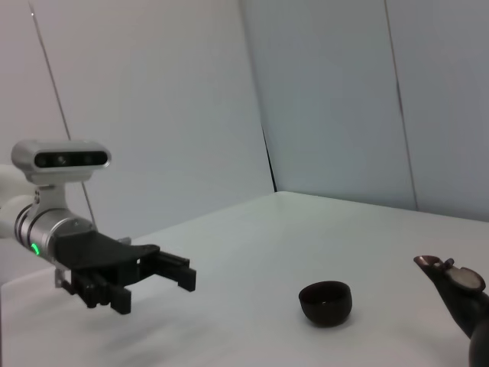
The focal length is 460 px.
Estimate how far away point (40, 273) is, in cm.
82.7
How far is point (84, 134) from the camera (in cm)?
86.5
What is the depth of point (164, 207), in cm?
95.2
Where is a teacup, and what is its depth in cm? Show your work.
Location: (326, 300)
Opposite edges: (301, 306), (351, 301)
Size in pixels = √((351 − 301)² + (306 − 301)²) = 50 px
Actual size ≈ 4.9 cm
Depth = focal length × actual size / size in pixels = 460 × 4.9 / 50 = 45.1 cm
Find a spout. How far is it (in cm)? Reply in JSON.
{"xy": [432, 265], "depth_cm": 29.9}
